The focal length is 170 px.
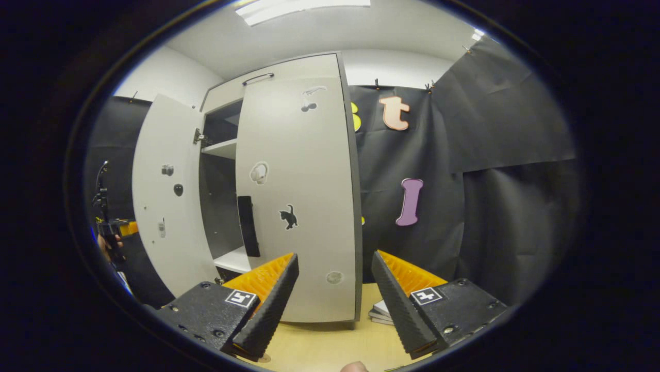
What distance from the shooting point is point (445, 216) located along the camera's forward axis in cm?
76.6

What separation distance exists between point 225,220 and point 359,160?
0.731 meters

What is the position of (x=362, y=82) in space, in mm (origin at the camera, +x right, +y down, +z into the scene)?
(213, -819, 889)

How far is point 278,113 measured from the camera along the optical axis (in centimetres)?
36.7

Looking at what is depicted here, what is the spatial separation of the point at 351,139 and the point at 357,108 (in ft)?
2.274

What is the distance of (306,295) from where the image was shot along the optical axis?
0.368 meters

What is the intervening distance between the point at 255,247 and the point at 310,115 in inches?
15.57

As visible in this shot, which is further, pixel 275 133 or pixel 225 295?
pixel 275 133

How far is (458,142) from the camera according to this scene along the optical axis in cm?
64.1

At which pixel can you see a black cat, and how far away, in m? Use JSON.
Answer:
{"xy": [289, 216], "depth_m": 0.364}

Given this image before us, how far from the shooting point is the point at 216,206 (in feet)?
1.619

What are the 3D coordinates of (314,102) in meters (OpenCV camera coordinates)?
(-0.043, -0.244, 0.356)

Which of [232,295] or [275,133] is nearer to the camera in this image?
[232,295]

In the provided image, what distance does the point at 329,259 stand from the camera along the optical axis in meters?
0.355

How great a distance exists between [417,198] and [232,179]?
0.919 m

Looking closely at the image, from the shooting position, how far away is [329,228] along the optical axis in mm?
353

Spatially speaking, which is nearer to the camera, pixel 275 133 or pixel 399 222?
pixel 275 133

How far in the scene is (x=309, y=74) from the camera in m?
0.365
